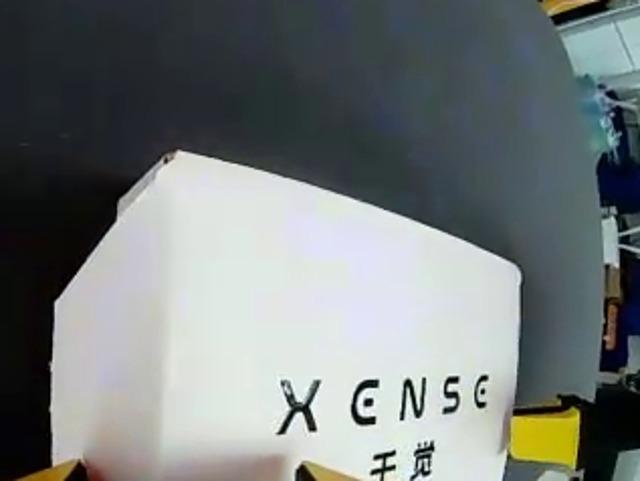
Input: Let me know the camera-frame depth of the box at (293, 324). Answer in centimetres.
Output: Depth: 11.4 cm.
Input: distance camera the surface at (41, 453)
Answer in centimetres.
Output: It's about 9.9 cm away.
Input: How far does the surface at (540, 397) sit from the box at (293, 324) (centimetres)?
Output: Somewhere around 33.2 cm.
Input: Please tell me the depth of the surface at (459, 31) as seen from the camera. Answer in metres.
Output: It's about 0.310 m away.
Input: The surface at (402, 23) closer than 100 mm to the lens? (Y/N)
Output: N
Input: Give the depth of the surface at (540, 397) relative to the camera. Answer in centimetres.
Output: Somewhere near 34.0 cm.
